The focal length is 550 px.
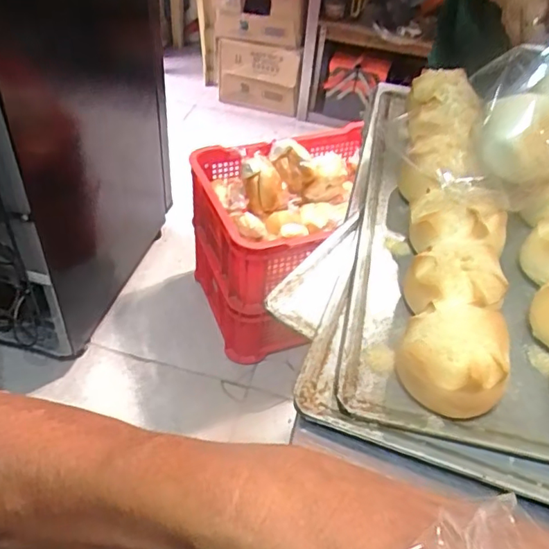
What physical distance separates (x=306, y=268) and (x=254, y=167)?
0.732m

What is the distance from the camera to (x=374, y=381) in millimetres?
359

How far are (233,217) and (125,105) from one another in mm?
481

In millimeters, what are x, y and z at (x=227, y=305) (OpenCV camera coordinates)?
(-100, 65, 1159)

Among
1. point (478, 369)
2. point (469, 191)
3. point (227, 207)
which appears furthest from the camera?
point (227, 207)

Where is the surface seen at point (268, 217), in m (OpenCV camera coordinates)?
(-0.012, -0.120, 1.152)

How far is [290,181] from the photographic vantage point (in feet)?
4.059

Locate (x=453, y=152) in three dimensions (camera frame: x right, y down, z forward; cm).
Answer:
(15.2, -10.3, 46.5)

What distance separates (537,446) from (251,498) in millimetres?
246

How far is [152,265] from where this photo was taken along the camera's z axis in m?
1.433

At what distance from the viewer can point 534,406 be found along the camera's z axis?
35.8 centimetres

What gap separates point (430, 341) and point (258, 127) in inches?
69.77

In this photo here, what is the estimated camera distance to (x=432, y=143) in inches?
18.60

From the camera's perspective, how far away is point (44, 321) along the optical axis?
1.188 meters

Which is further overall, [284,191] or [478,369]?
[284,191]

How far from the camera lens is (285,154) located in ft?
4.002

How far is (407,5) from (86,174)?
3.979 feet

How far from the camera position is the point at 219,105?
6.919 ft

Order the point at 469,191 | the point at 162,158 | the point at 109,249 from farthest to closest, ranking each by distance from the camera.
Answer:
1. the point at 162,158
2. the point at 109,249
3. the point at 469,191

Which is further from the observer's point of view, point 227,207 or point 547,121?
point 227,207

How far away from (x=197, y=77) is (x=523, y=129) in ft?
6.345

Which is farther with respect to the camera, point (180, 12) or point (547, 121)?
point (180, 12)

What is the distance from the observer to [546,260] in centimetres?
41.0
